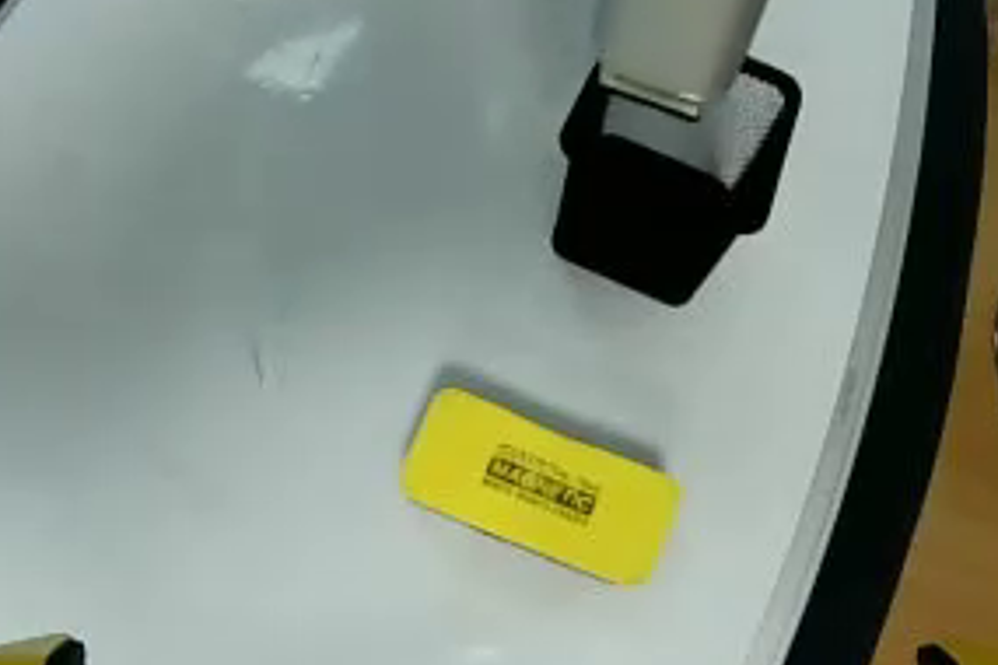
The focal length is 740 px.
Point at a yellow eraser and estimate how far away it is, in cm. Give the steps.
Location: (590, 509)
Endpoints: (417, 438), (663, 539)
Size in pixels = √((663 − 417)² + (539 − 438)²) = 266 px
Physical size ≈ 10.8 cm
Distance from the camera = focal length × physical size ÷ size in pixels = 740 × 10.8 ÷ 266 = 30.0 cm
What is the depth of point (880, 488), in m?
0.323
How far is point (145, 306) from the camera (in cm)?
33.6
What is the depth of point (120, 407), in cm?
32.1
